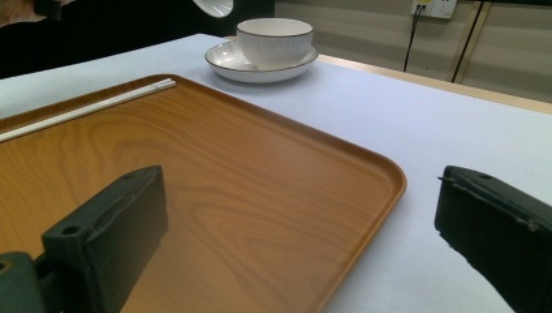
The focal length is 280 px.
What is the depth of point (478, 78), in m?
1.370
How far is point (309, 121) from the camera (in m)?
0.333
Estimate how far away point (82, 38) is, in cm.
67.7
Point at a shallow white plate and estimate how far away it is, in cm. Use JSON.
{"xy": [224, 58], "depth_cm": 49.5}
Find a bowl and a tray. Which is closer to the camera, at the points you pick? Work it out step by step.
Bowl: pixel (275, 39), depth ~ 38.2 cm
Tray: pixel (283, 194), depth ~ 23.0 cm
Compare the depths: 23.0 < 38.2
Answer: tray
